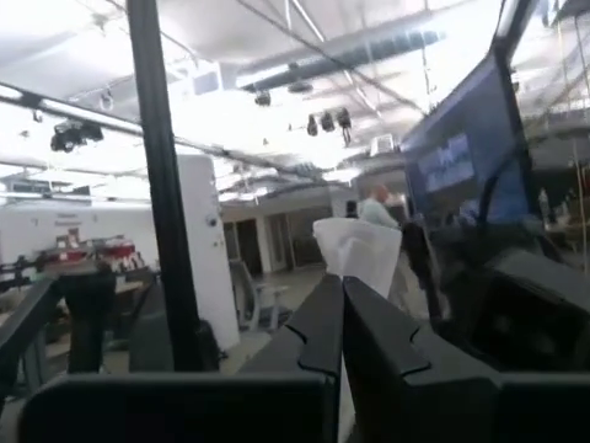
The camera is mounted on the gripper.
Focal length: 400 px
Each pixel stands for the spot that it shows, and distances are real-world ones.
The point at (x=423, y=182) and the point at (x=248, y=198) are 3.7 meters apart.
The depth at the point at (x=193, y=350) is 0.6 meters.
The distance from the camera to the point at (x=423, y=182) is 1.2 meters.
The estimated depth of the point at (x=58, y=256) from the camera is 4.5 meters.
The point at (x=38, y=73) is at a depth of 3.1 meters.
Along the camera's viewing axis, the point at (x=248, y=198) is 4.8 meters out.
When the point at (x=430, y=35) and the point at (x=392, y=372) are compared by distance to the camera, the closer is the point at (x=392, y=372).
